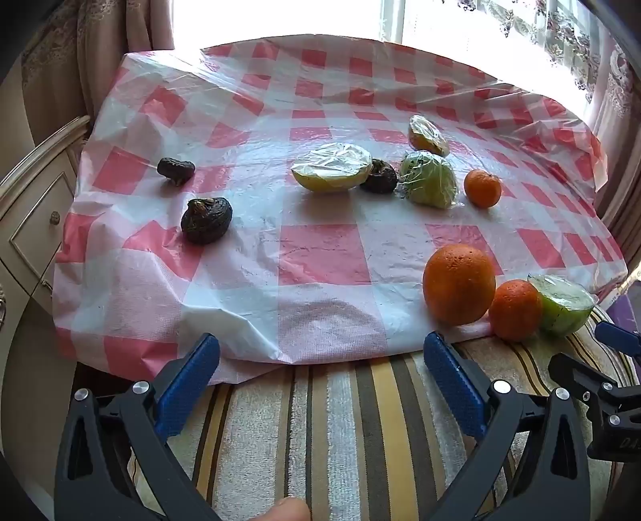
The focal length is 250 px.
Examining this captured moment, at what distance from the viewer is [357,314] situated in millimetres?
131

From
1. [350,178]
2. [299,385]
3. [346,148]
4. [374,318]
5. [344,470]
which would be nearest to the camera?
[344,470]

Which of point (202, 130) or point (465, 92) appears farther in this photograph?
point (465, 92)

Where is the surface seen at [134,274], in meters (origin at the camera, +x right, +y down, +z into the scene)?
(-0.105, 0.005, 0.110)

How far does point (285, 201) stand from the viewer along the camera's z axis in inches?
7.82

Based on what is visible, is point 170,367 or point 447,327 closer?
point 170,367

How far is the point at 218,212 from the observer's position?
0.524 ft

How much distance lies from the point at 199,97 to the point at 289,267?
31.1 centimetres

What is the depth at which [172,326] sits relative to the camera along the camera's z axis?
0.327ft

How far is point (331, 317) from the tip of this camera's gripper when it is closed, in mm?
9

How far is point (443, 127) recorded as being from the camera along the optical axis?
0.388m

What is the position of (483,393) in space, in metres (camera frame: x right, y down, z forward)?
(0.052, 0.041, 0.059)

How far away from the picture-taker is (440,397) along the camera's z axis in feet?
0.308

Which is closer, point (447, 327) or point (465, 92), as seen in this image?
point (447, 327)

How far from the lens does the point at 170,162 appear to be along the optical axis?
0.648ft

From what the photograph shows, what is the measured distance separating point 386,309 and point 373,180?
0.118 m

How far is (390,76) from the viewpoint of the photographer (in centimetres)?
44.6

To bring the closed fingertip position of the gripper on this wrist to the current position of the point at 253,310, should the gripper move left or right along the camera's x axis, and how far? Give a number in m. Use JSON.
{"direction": "left", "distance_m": 0.038}

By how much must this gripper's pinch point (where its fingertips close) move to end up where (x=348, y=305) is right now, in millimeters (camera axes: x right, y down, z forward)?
(15, -13, 5)

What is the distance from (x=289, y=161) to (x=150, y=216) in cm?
15.2

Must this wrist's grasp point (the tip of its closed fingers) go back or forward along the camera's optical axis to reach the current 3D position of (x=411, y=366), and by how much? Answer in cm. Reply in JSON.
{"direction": "back", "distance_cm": 2.0}

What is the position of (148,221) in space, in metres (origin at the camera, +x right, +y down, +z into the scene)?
(-0.140, -0.036, 0.161)

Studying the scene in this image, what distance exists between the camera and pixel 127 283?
106 millimetres

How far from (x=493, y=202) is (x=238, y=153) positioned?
28.8 cm

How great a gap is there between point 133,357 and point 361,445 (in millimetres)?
111

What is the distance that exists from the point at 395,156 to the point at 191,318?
269mm

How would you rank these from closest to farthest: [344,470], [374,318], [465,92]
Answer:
1. [344,470]
2. [374,318]
3. [465,92]
